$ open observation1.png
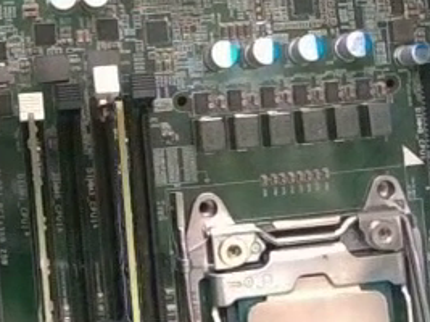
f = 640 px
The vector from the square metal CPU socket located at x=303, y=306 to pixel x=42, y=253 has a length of 7.8 centimetres.
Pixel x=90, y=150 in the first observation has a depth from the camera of 18.4 centimetres.
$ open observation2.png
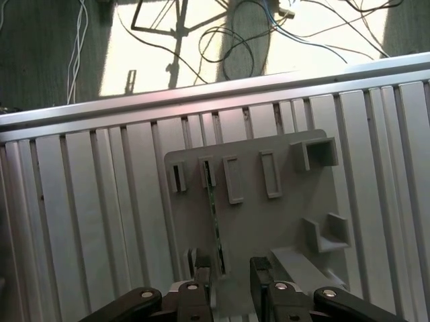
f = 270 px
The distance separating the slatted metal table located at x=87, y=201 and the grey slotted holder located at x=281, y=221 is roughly 24.8 centimetres.
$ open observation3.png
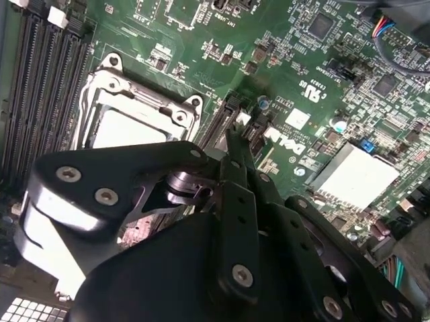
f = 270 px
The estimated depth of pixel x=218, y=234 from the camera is 7.7 centimetres.
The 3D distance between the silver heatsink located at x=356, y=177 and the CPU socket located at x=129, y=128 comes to 16.5 centimetres.
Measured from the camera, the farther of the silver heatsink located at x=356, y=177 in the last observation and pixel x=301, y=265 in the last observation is the silver heatsink located at x=356, y=177 in the last observation.
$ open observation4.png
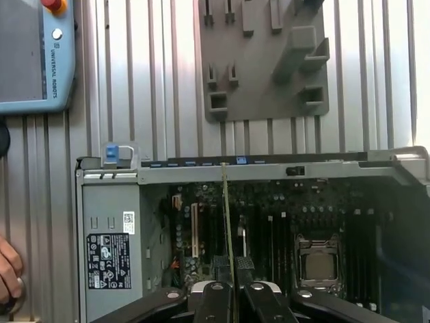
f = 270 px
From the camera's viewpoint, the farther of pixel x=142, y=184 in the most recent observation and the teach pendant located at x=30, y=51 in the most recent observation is the teach pendant located at x=30, y=51 in the most recent observation.
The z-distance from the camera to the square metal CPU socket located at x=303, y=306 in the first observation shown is 19.8 centimetres.
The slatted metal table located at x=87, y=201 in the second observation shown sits 34.0 centimetres from the camera.
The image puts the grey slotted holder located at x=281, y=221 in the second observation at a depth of 33.3 centimetres.
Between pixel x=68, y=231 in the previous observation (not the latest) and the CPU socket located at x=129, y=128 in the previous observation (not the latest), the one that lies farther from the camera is the CPU socket located at x=129, y=128 in the previous observation (not the latest).
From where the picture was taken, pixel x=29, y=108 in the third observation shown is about 17.8 centimetres away.
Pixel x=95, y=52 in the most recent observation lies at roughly 48.0 centimetres from the camera.
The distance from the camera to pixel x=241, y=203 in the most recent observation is 44.1 centimetres.
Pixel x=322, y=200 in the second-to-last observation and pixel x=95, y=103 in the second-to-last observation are 18.3 centimetres apart.
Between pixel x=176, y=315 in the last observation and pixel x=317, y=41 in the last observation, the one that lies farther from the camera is pixel x=317, y=41 in the last observation.
